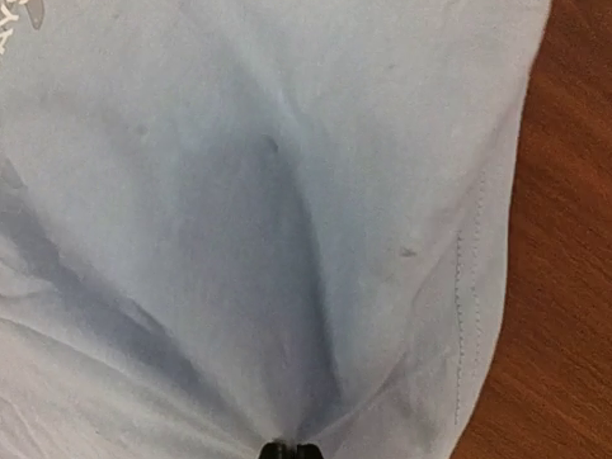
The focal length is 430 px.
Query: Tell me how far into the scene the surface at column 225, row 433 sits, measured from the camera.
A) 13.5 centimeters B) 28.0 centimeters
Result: A
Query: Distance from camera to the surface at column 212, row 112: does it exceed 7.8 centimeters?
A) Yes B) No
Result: A
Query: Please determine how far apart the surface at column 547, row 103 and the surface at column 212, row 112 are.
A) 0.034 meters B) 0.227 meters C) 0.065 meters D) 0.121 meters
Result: D
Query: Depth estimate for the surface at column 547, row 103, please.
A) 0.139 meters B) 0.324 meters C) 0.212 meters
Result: A
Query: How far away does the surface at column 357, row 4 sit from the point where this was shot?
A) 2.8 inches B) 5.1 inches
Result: B
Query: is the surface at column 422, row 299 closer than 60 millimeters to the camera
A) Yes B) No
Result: B
